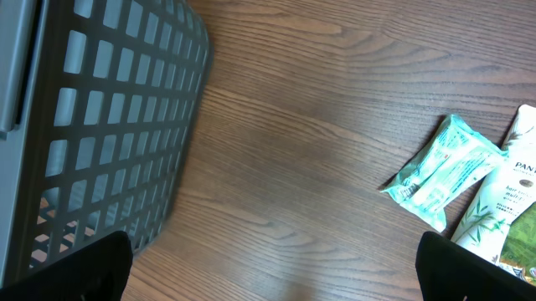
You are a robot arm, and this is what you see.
In which lateral direction, left or right, does the green packet near (x=517, y=254) sit relative to the gripper?
=> Right
Estimate the left/right move needed to align the gripper with the grey plastic lattice basket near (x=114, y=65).
=> 11.6 centimetres left
What distance along the pointing axis separates the jaws from the teal packet near (x=461, y=155)?
=> About 20.1 centimetres
